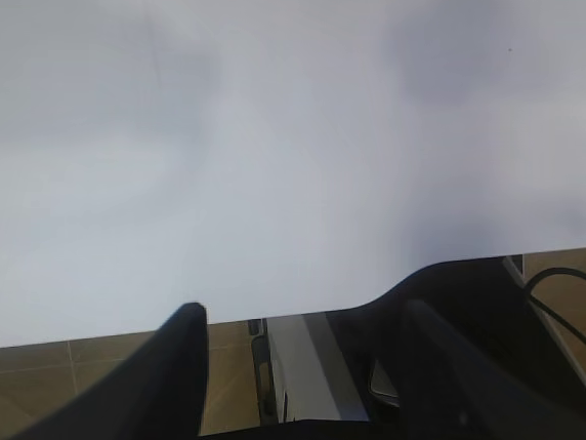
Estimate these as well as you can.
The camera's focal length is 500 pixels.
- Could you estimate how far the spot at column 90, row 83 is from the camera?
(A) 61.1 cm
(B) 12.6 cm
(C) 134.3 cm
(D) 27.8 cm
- D
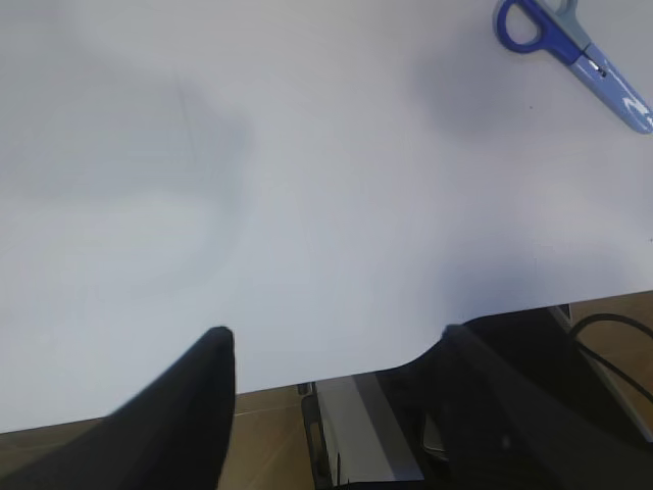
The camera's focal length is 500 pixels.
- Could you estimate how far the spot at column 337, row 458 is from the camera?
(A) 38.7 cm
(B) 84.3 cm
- B
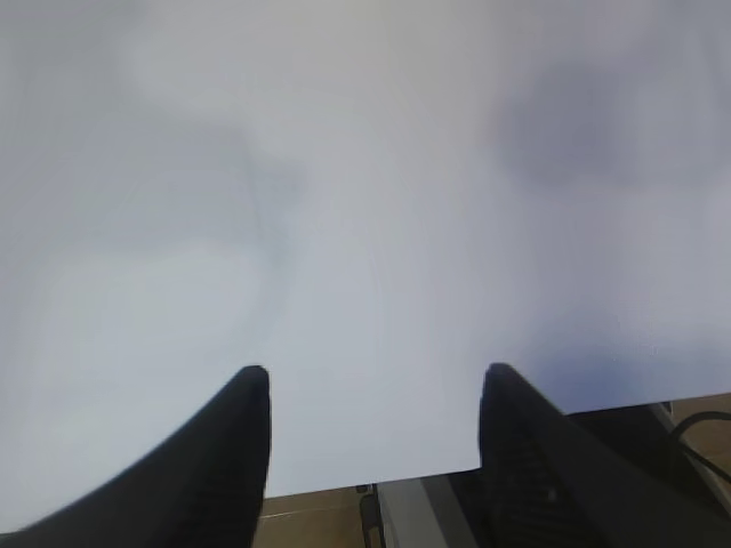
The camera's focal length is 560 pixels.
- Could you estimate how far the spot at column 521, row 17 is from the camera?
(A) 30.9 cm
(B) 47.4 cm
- A
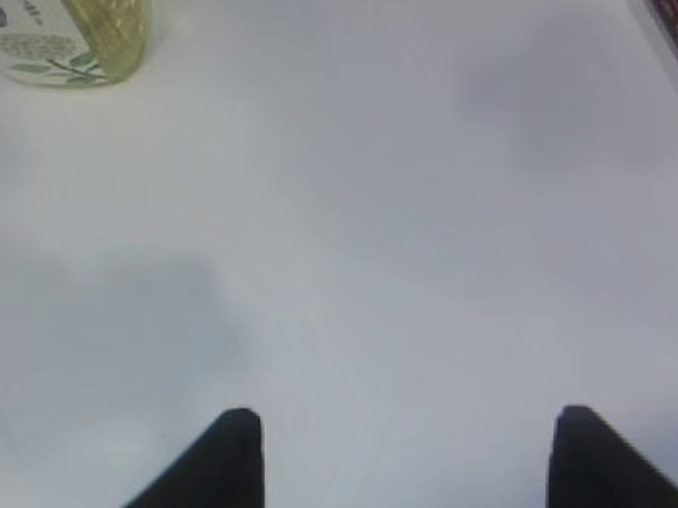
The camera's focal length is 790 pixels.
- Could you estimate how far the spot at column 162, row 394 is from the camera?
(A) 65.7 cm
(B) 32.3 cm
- B
